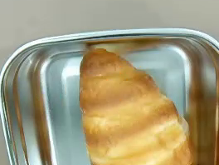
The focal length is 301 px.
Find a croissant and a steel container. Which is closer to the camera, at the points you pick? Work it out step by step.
Croissant: at (134, 141), depth ≈ 17.2 cm
Steel container: at (117, 34), depth ≈ 14.7 cm
Depths: 14.7 < 17.2
Closer: steel container
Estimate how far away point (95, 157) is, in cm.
17.8
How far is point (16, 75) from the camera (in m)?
0.16
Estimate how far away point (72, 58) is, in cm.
19.9
